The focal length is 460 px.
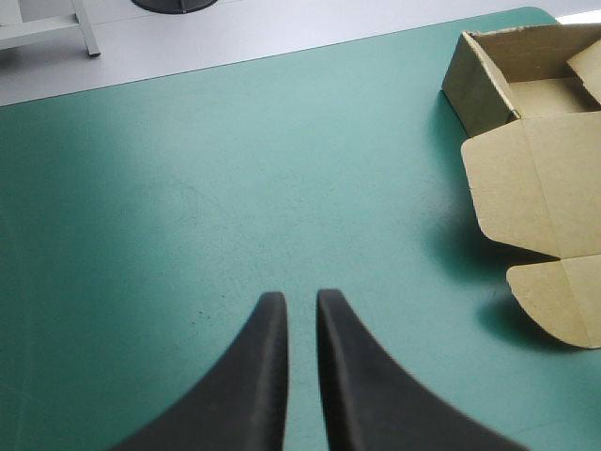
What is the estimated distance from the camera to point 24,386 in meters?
0.444

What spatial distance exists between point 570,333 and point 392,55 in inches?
20.77

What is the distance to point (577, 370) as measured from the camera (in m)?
0.480

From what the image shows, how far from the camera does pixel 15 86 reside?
1.717m

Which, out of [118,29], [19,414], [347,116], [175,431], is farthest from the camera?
[118,29]

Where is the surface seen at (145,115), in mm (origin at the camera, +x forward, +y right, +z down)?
(687, -223, -129)

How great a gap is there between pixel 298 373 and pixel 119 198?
0.310m

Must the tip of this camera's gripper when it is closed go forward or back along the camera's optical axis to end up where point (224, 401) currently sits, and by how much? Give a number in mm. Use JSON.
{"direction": "back", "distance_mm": 49}

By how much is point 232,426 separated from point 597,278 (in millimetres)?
540

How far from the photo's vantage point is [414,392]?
7.3 centimetres

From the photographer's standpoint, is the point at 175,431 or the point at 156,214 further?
the point at 156,214

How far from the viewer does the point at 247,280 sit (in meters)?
0.525

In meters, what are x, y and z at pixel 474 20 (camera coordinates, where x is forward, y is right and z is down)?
(0.894, 0.339, -0.348)

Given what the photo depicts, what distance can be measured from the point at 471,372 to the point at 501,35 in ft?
1.574

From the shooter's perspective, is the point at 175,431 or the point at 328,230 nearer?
the point at 175,431

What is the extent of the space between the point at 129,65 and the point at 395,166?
4.843 ft

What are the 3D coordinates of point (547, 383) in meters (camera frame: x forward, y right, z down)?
(0.470, 0.250, 0.182)

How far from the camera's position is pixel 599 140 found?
0.538m

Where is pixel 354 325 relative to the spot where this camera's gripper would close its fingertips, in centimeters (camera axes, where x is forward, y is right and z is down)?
(-2.4, 1.0, -0.6)

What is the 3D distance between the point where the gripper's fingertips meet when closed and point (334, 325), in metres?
0.026

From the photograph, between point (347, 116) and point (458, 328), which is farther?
point (347, 116)

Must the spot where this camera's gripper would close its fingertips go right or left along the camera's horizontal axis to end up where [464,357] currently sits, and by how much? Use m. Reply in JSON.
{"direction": "right", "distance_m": 0.171}

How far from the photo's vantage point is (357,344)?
0.088 meters

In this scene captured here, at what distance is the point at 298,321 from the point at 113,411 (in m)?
0.194

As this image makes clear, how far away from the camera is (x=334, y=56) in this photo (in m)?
0.803

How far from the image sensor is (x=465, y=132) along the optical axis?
696 millimetres

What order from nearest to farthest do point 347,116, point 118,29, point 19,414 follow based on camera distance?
point 19,414, point 347,116, point 118,29
